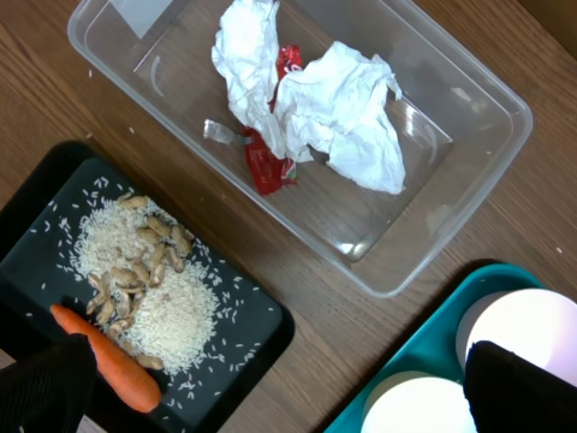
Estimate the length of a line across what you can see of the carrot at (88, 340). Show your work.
Real span ≈ 13.5 cm
Edges: (53, 305), (155, 407)
Span in the image = √((155 - 53)² + (407 - 305)²) = 144 px
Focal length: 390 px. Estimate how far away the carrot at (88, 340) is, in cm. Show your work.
Distance from the camera = focal length · real span / span in the image = 390 · 13.5 / 144 = 36.6 cm
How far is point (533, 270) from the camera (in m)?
0.39
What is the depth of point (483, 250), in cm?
38.9
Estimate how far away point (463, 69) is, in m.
0.30
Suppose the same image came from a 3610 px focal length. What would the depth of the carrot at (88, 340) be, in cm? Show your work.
Distance from the camera = focal length · real span / span in the image = 3610 · 13.5 / 144 = 338.4 cm
